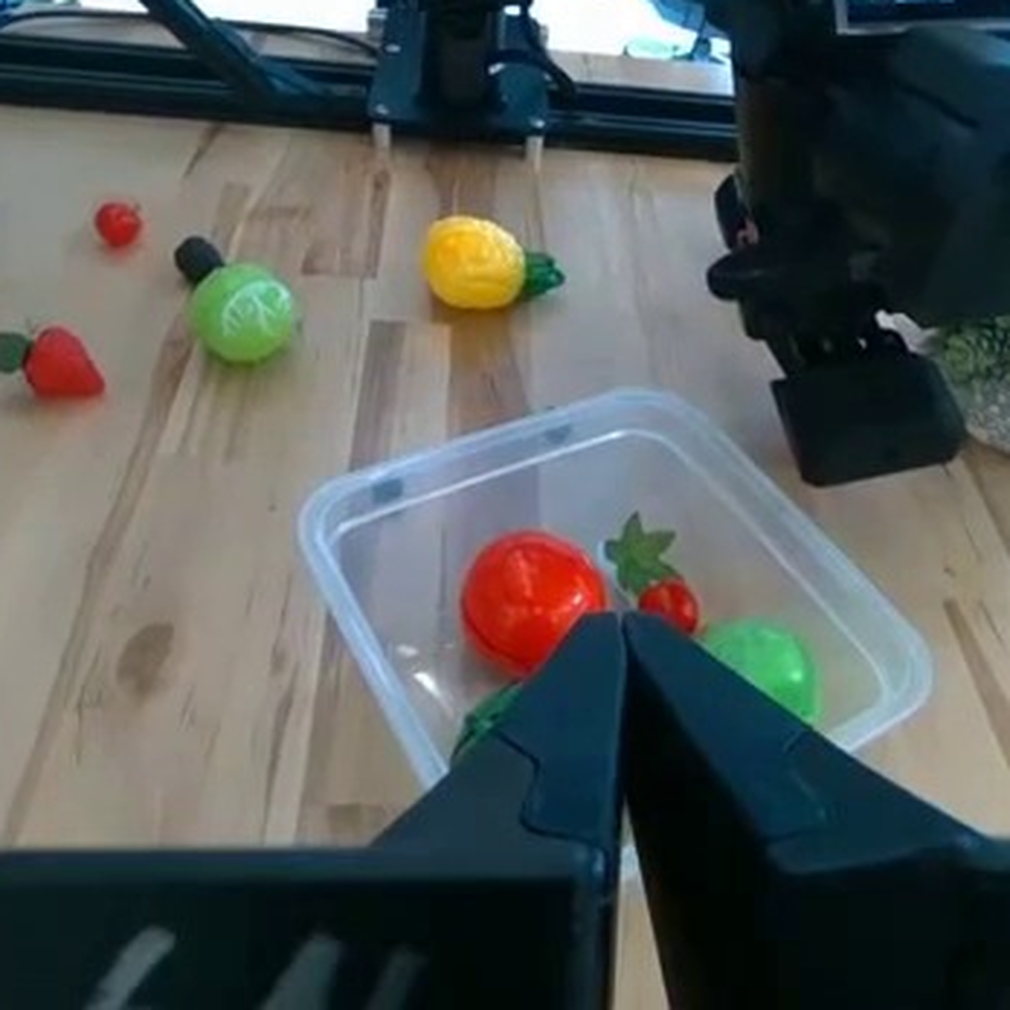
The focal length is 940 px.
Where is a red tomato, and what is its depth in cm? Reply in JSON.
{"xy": [529, 593], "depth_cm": 34.6}
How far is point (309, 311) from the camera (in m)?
0.521
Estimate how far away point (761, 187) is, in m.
0.350
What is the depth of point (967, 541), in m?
0.455
